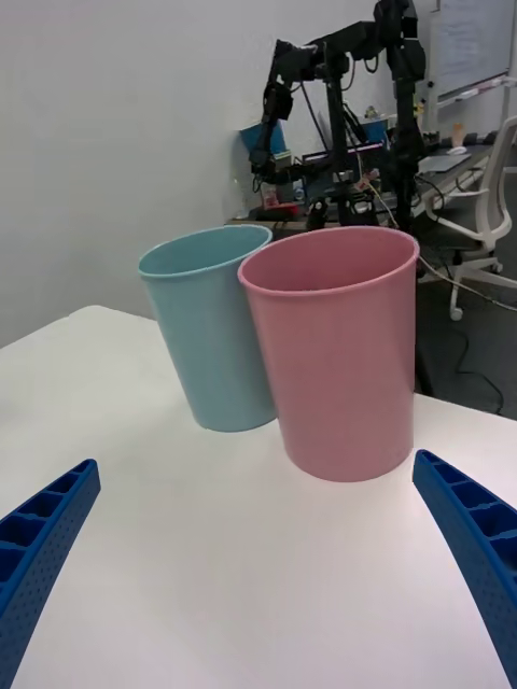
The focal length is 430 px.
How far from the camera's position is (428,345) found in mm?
2049

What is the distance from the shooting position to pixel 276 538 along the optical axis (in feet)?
1.308

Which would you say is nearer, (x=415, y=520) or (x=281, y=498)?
(x=415, y=520)

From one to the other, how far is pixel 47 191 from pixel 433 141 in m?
2.200

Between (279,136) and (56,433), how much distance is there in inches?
69.05

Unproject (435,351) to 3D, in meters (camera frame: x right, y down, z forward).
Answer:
(0.854, 0.018, 1.984)

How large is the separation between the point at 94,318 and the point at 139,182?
94.0cm

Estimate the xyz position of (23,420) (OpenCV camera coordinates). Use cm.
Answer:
(-36.3, 11.5, 66.1)

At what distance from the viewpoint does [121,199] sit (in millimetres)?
1650

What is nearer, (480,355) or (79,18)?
(79,18)

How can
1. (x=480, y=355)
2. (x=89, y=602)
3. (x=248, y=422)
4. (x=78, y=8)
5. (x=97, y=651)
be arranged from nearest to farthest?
(x=97, y=651), (x=89, y=602), (x=248, y=422), (x=78, y=8), (x=480, y=355)

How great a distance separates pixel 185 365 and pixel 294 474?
0.582 feet

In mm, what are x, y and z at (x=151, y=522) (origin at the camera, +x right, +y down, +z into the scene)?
(-108, 184, 442)

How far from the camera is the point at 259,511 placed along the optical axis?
42.8cm

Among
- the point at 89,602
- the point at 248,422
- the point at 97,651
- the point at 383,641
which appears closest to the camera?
the point at 383,641

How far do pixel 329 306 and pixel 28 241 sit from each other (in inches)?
56.34

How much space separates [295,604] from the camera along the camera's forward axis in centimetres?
34.3

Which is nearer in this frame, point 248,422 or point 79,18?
point 248,422

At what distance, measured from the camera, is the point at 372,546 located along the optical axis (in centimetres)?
37.2

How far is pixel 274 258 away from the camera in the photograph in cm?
45.2

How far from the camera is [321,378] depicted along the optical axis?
1.216 ft

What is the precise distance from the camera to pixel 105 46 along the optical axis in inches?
58.24

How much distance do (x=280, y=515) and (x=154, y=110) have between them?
5.664 feet
